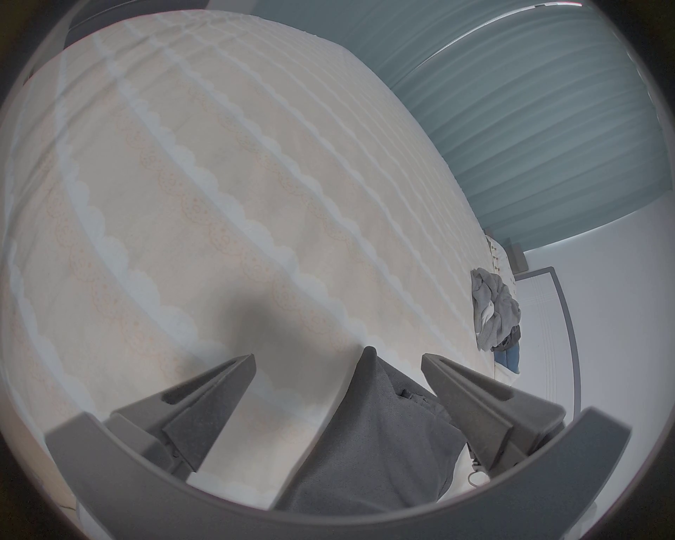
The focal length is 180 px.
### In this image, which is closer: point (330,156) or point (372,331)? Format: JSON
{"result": "point (372,331)"}

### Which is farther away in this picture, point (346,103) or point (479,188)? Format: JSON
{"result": "point (479,188)"}

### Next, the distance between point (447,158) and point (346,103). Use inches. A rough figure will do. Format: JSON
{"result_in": 49}

